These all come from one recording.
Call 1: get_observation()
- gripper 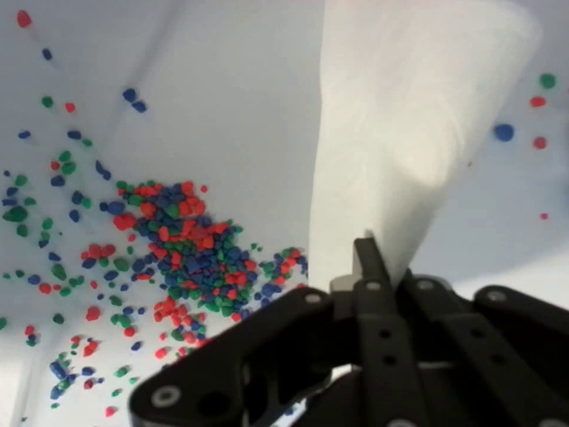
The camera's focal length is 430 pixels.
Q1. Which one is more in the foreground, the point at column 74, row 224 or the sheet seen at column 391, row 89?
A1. the sheet seen at column 391, row 89

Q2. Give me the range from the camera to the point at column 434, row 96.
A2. 145 millimetres

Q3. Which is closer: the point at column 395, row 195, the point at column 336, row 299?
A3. the point at column 336, row 299

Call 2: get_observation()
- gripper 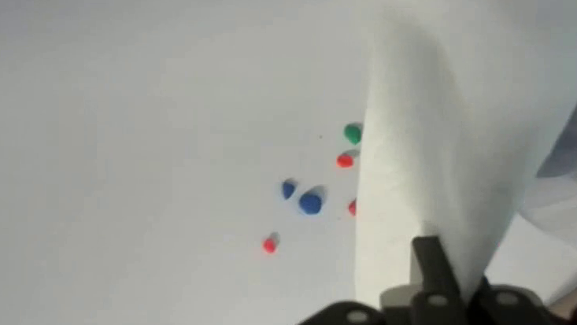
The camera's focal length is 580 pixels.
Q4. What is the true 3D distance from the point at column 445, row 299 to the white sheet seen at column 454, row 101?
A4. 55 millimetres

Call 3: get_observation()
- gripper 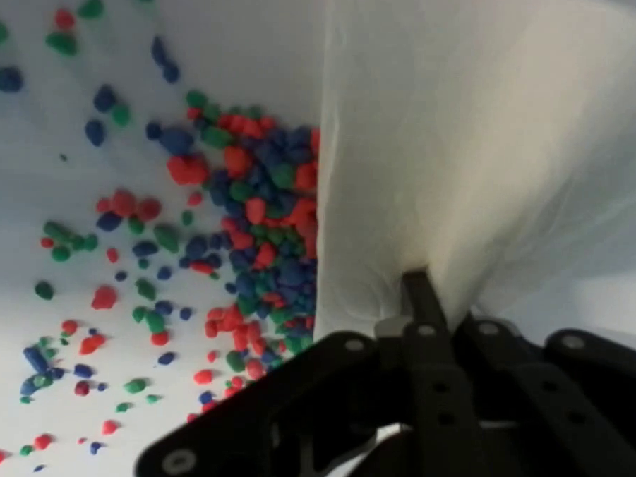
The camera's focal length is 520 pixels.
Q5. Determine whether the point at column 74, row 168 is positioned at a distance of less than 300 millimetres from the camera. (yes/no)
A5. yes

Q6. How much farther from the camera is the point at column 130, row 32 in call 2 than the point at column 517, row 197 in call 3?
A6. 77 millimetres

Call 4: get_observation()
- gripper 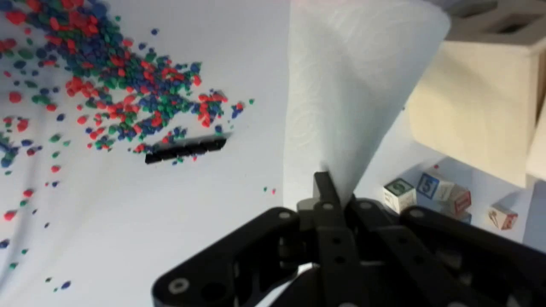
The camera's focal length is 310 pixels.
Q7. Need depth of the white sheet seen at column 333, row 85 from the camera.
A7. 153 millimetres

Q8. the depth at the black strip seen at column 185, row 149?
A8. 307 millimetres

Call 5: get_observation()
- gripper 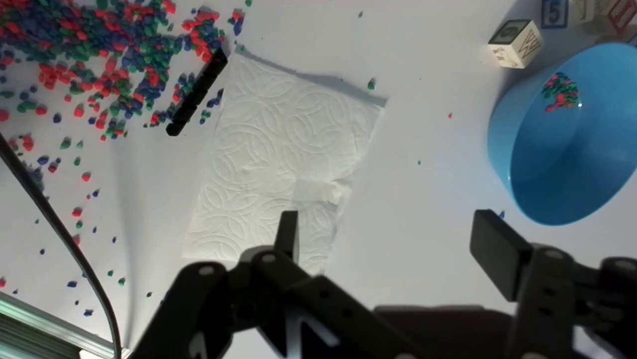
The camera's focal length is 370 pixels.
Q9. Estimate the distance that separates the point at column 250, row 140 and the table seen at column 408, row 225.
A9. 201 millimetres

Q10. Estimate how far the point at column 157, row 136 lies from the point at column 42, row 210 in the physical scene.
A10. 104 millimetres

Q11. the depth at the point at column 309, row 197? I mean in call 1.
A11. 255 millimetres

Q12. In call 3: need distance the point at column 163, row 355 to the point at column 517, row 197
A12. 136 millimetres

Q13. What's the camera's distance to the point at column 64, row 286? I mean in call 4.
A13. 319 millimetres

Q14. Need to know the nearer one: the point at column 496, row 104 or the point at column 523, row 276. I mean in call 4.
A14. the point at column 523, row 276

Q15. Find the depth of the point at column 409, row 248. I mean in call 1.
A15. 144 millimetres

